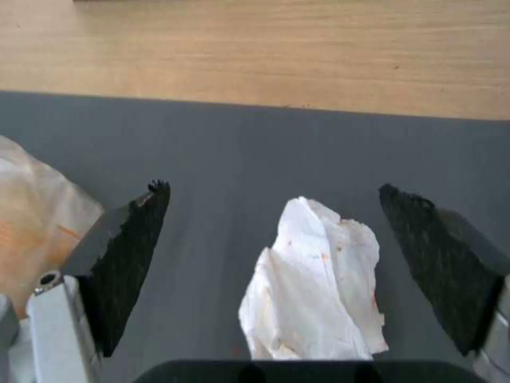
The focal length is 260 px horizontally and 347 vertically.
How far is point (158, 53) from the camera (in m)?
0.267
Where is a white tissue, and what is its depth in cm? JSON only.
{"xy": [308, 307], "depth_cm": 11.6}
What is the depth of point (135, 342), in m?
0.137
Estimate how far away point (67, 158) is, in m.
0.198
